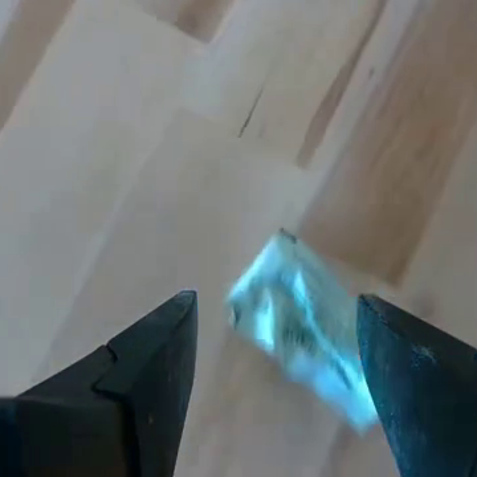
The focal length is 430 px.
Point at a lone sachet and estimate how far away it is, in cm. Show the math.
Pixel: (301, 329)
Opposite edges: (285, 373), (354, 297)
Size in pixels = sqrt((354 - 285)**2 + (373 - 297)**2) = 103 px
Actual size ~ 3.2 cm
Depth = focal length * actual size / size in pixels = 430 * 3.2 / 103 = 13.4 cm
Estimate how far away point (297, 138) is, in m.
0.141
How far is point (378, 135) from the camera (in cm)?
14.4
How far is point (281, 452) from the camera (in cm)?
13.1
